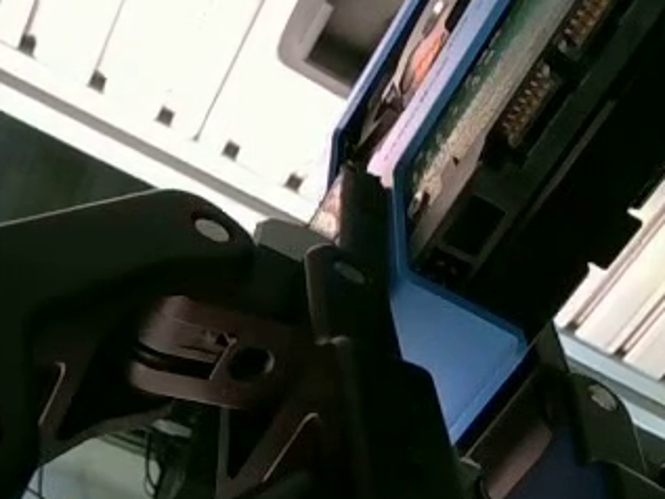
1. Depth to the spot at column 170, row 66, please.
approx. 46.0 cm
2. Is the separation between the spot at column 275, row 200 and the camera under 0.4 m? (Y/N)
N
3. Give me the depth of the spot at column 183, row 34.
approx. 45.2 cm
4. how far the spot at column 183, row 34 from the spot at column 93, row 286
approx. 38.2 cm
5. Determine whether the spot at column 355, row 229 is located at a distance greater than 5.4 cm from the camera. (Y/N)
Y
